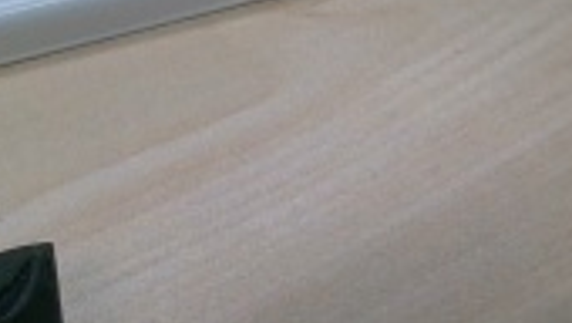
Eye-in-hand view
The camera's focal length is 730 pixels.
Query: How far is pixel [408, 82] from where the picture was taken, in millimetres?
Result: approximately 132 mm
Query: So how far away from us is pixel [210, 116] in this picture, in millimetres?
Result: approximately 128 mm
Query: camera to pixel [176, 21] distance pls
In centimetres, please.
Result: approximately 14 cm
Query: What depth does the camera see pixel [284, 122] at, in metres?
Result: approximately 0.13 m
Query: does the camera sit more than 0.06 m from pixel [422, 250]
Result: yep
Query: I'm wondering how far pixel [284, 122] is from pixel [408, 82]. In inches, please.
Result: approximately 1 in
